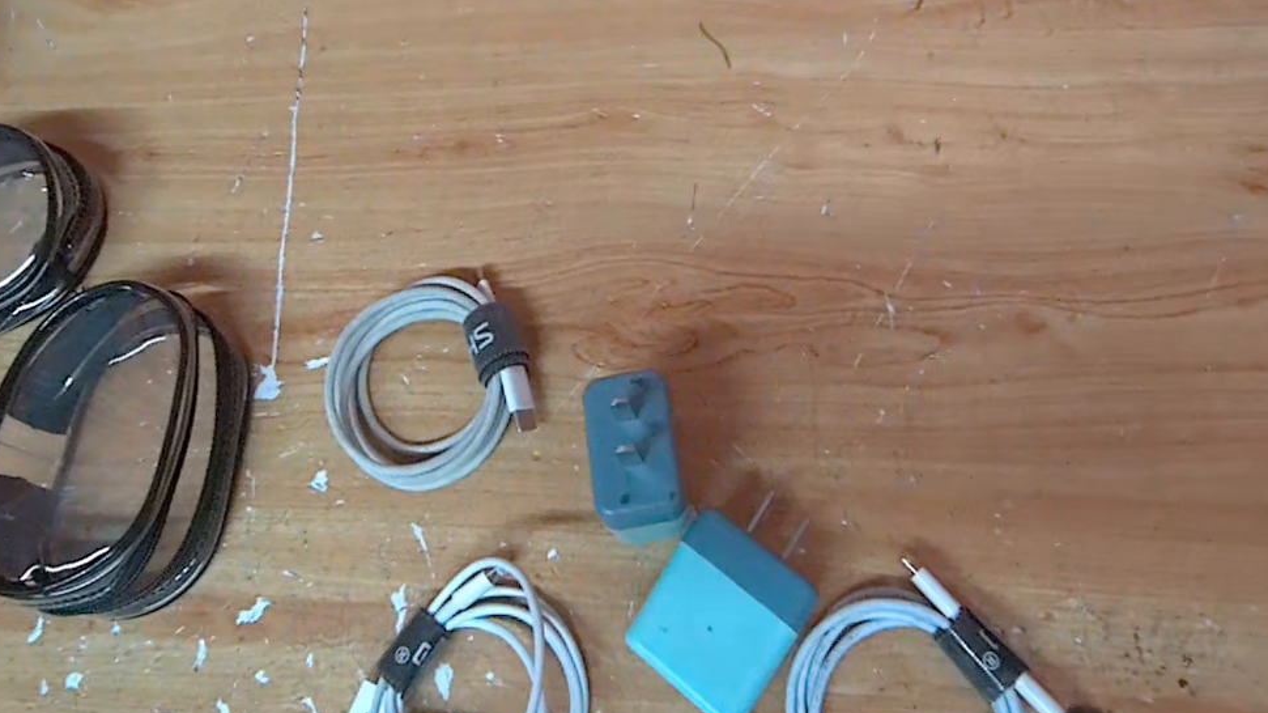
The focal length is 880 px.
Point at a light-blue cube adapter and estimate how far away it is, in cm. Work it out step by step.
Location: (726, 615)
Edges: (657, 580), (783, 663)
Apparent size = √((783 − 657)² + (663 − 580)²) = 151 px
True size ≈ 4.1 cm
Distance = focal length × true size ÷ apparent size = 880 × 4.1 ÷ 151 = 23.9 cm
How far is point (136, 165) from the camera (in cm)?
39.3
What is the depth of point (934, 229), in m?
0.325
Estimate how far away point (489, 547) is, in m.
0.301
